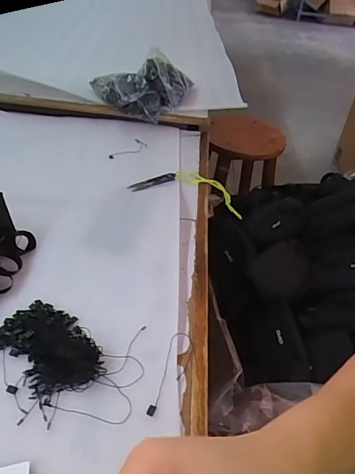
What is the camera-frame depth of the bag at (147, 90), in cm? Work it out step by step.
Opposite edges: (105, 74), (157, 122)
True size across the view: about 15.1 cm
Size in the image = sqrt((157 - 105)^2 + (122 - 74)^2) = 71 px
Focal length: about 410 px
Depth = focal length * true size / size in the image = 410 * 15.1 / 71 = 87.2 cm
